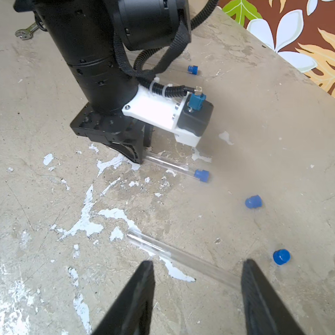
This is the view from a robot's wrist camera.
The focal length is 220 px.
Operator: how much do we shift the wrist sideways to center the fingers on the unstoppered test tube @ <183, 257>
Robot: Left by 0.018m
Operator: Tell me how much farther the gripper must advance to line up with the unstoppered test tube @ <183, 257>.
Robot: About 0.122m
